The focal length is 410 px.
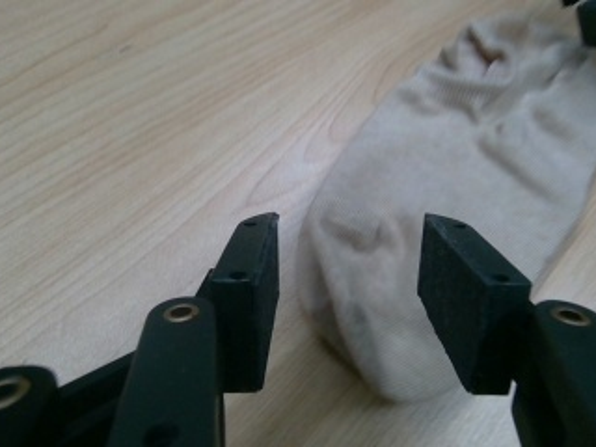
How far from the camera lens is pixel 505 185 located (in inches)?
6.12

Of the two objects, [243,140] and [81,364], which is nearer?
[81,364]

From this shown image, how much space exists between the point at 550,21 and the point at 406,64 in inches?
3.46

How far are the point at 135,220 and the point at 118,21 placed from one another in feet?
0.389

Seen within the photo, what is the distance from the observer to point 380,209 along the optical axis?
0.460ft

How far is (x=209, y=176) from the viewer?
163 millimetres

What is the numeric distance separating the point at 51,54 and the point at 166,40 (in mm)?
54

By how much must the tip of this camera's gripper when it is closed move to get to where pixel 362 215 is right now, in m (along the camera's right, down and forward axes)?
(0.009, -0.010, 0.028)

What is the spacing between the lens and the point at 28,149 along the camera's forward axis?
0.168 m

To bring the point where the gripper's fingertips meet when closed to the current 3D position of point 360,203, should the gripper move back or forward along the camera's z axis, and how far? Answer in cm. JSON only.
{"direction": "forward", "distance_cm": 3.2}

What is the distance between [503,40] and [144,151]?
0.172 m

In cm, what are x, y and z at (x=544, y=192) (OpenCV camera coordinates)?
(9.6, -1.2, 15.4)

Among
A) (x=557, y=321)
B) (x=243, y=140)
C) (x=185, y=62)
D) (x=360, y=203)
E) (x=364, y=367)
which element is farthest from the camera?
(x=185, y=62)

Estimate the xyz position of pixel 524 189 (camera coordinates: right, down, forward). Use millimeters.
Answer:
(89, -13, 155)

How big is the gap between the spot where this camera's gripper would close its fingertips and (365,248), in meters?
0.019

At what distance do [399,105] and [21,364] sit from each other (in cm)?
16.8

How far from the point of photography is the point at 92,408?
64 millimetres

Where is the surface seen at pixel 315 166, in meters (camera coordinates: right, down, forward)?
(0.007, -0.023, 0.165)

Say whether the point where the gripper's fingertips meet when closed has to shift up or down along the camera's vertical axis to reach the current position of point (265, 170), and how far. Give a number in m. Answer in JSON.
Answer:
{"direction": "up", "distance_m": 0.029}

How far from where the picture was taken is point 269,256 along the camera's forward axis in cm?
9.0

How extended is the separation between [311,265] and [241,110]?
81 millimetres

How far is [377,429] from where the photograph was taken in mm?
120

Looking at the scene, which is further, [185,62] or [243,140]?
[185,62]

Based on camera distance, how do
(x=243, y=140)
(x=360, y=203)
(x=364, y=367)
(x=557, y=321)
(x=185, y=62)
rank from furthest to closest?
(x=185, y=62), (x=243, y=140), (x=360, y=203), (x=364, y=367), (x=557, y=321)

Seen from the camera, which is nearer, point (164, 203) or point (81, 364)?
point (81, 364)

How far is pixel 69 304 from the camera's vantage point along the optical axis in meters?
0.138

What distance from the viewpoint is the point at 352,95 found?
0.602ft
